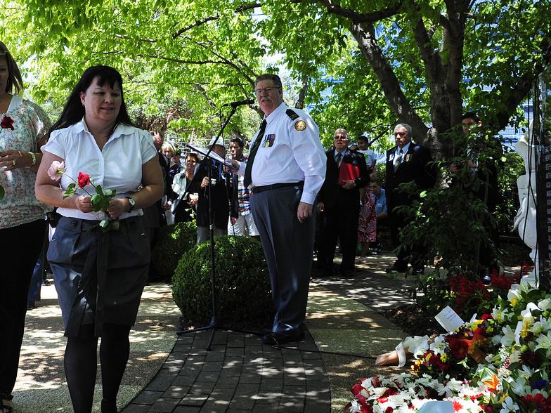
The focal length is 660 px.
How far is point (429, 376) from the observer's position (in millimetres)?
3928

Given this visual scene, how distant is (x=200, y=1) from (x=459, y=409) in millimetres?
11799

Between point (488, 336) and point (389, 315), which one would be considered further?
point (389, 315)

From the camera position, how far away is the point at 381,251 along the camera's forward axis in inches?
565

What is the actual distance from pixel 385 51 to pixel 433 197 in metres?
10.4

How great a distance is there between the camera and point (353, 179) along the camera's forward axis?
34.0 feet

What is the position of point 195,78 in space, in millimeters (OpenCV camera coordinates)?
(-2114, -3364, 17340)

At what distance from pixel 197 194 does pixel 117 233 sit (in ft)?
23.7

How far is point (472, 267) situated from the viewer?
5.92 m

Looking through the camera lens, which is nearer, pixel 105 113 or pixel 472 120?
pixel 105 113

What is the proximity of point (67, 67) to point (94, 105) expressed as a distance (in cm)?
955

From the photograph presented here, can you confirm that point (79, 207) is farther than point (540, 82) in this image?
No

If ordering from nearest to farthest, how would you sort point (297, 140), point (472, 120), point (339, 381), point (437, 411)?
point (437, 411), point (339, 381), point (297, 140), point (472, 120)

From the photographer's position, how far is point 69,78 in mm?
12583

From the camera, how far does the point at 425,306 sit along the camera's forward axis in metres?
5.78

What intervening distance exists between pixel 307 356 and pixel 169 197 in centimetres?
642

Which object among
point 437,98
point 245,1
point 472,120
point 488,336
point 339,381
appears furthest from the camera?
point 245,1

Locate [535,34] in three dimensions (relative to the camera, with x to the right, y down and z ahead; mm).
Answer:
(4476, -2964, 11658)

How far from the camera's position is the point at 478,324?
13.1 feet

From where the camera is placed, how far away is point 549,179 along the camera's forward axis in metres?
4.03

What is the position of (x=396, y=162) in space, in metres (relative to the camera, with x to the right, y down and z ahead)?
(1.85, -0.67, 10.27)

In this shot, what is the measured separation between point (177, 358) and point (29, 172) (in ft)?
6.62

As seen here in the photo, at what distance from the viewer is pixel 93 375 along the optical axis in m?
3.41
